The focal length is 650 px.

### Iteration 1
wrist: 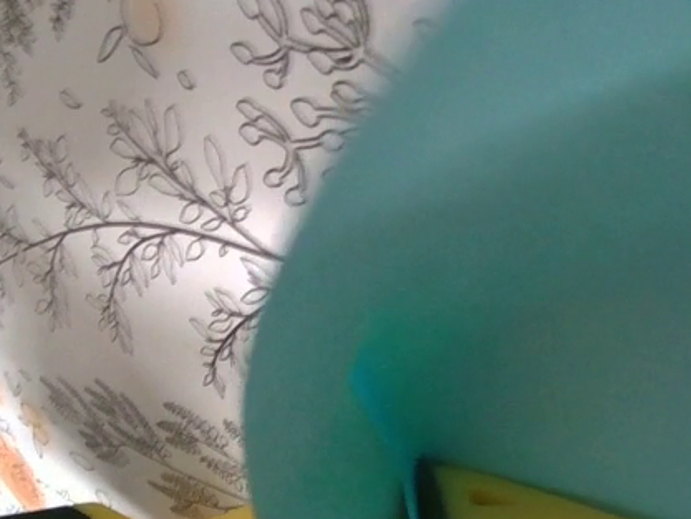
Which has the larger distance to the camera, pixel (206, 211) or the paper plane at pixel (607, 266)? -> Pixel (206, 211)
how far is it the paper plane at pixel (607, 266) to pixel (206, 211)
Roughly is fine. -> 6cm
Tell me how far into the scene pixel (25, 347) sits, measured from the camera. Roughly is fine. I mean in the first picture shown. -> 17cm

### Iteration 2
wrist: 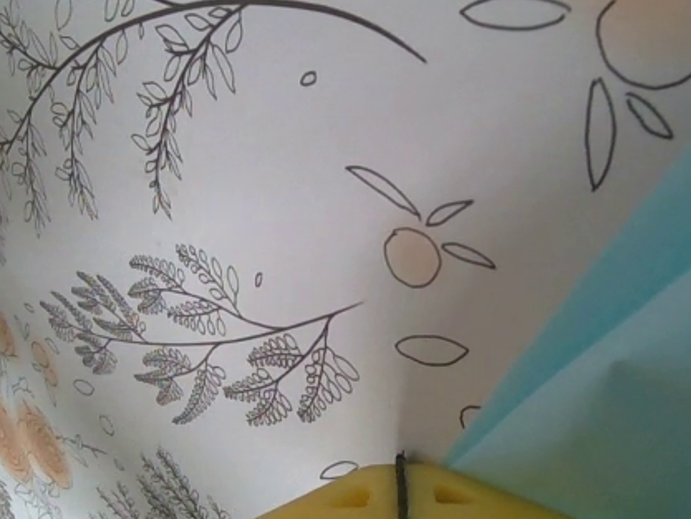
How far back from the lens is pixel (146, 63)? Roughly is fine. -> 10cm
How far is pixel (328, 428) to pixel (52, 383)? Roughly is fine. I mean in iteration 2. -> 11cm
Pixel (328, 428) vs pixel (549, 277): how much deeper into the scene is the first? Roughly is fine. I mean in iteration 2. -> 4cm
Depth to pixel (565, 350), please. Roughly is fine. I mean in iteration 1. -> 7cm
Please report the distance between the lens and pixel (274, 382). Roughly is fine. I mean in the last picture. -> 11cm
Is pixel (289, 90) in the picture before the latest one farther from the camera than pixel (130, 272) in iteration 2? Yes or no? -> No
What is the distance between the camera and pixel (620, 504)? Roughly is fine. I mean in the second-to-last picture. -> 7cm
